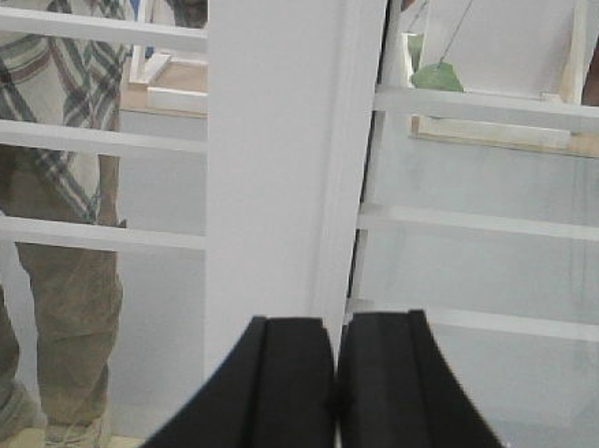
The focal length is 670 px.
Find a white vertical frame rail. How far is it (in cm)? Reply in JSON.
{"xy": [278, 94], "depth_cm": 32.0}
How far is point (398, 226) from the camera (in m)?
0.383
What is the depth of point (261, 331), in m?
0.112
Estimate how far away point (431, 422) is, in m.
0.088
